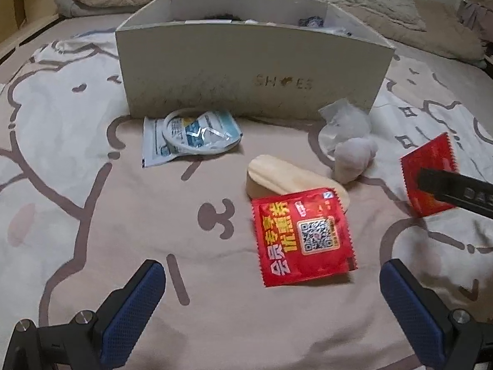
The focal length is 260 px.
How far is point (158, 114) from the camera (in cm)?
27.1
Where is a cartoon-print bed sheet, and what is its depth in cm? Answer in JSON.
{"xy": [51, 210], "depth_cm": 16.3}
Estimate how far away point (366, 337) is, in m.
0.143
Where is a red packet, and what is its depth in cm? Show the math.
Pixel: (304, 241)
Endpoints: (257, 243), (347, 229)
Apparent size = sqrt((347 - 257)^2 + (243 - 229)^2) = 91 px
Actual size ≈ 6.3 cm
Depth = focal length * actual size / apparent size = 260 * 6.3 / 91 = 18.0 cm
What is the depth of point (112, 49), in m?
0.364
